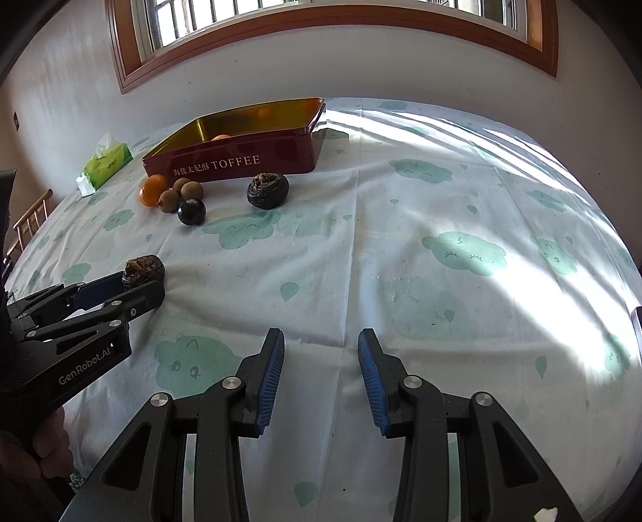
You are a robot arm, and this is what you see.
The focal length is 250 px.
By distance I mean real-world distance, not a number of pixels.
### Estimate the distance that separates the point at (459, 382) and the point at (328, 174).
roughly 219 mm

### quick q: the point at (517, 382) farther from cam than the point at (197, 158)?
No.

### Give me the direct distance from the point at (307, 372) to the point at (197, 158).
It comes to 258 mm.

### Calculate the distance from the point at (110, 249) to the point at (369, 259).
It comes to 275 mm.

